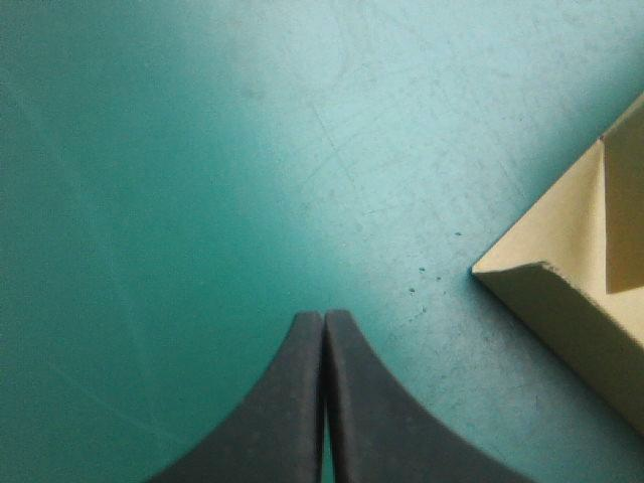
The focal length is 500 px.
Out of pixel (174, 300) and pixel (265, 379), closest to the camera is pixel (265, 379).
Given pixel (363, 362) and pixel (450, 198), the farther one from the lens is pixel (450, 198).
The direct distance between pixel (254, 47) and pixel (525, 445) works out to 28.2 centimeters.
